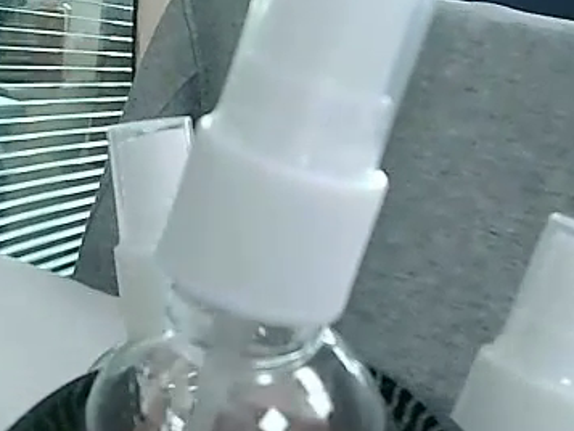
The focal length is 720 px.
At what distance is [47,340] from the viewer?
1.161 ft

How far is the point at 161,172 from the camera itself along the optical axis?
5.56 inches

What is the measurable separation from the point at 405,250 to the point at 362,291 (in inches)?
1.29

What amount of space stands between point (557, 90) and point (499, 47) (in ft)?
0.107

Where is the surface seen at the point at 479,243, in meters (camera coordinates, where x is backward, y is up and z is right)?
(-0.345, -0.013, 0.091)

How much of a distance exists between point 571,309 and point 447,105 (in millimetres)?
252

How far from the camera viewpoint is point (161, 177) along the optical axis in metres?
0.141

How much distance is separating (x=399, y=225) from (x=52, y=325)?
18.5cm

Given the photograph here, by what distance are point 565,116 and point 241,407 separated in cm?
27.6

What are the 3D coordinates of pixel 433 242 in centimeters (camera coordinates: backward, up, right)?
(-35.6, -1.3, 7.1)

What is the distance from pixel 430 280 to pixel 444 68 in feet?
0.333

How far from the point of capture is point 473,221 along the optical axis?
34.6cm

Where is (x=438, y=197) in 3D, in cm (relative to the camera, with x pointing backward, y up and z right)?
(-35.4, 0.9, 7.3)

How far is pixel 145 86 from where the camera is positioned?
0.463 metres

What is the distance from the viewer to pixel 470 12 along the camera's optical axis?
1.148 feet

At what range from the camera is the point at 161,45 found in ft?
1.498

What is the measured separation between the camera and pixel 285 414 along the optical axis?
9.4cm

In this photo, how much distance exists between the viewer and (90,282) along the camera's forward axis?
18.37 inches
